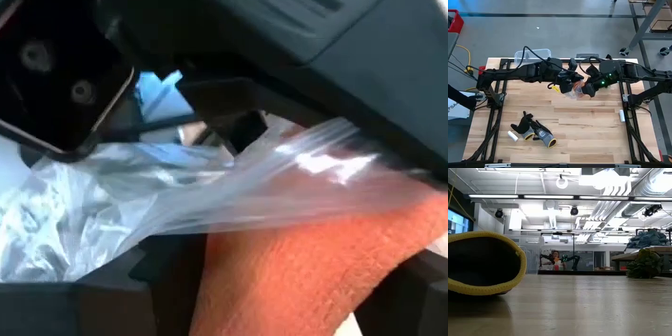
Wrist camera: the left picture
Would you say the bandage near (310,260) is less than 2cm from the gripper's fingertips? True or false?
Answer: false
